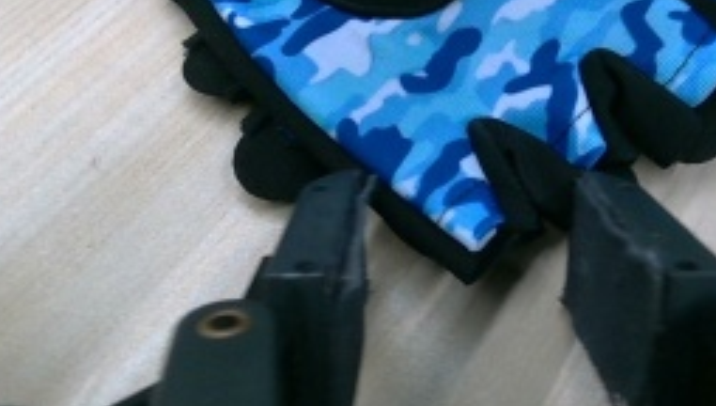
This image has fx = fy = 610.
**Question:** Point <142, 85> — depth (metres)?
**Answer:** Around 0.134 metres.

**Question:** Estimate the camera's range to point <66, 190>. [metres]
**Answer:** I'd estimate 0.123 metres.

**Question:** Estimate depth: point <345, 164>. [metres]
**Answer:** Roughly 0.112 metres from the viewpoint.

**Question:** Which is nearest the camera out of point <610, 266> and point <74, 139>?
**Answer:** point <610, 266>

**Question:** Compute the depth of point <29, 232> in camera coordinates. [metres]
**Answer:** It's about 0.119 metres away.

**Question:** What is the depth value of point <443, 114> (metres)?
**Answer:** Its depth is about 0.113 metres.

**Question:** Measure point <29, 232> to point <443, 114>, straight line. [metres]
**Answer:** Looks like 0.080 metres.

